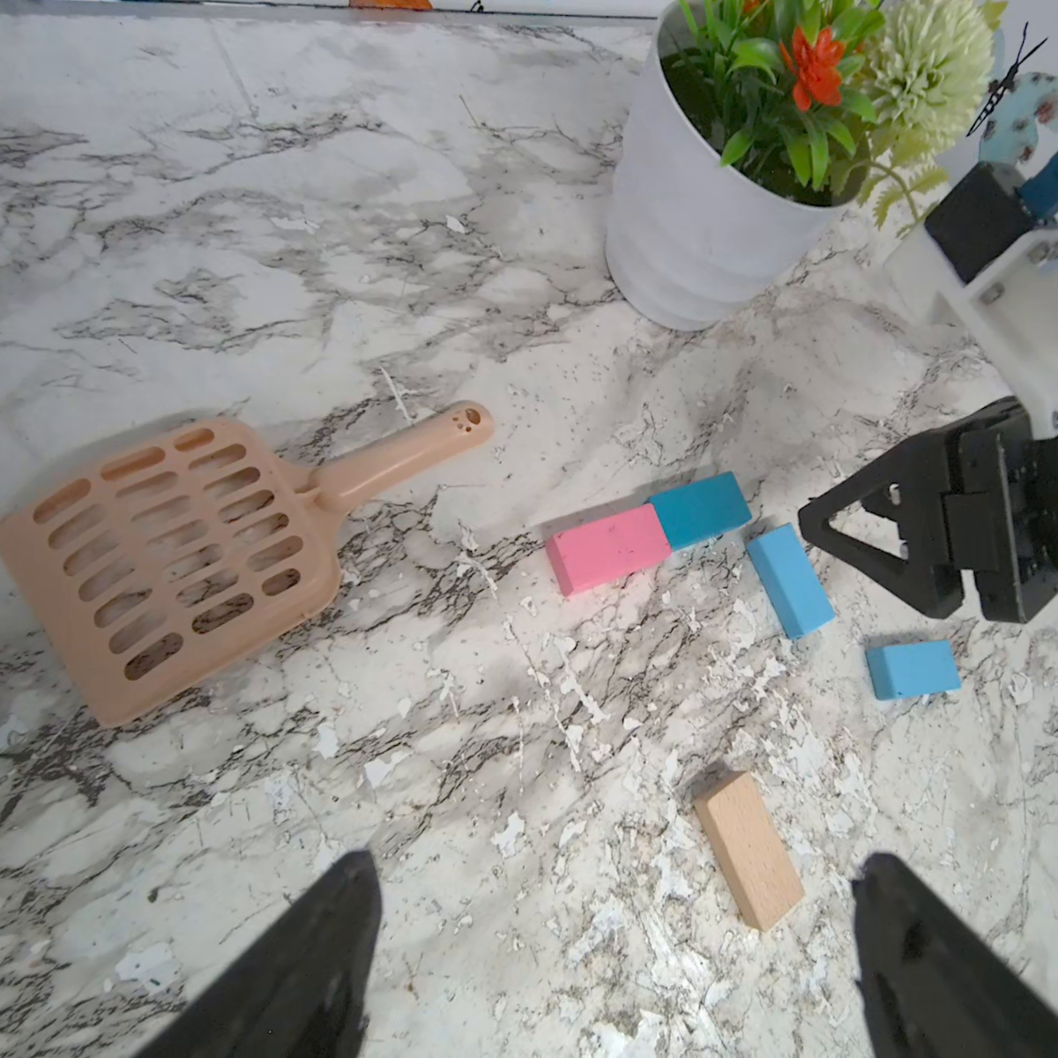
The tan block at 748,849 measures 3 centimetres across.
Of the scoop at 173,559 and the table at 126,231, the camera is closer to the scoop.
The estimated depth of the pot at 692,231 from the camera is 30 centimetres.
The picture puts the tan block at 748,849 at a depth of 28 centimetres.
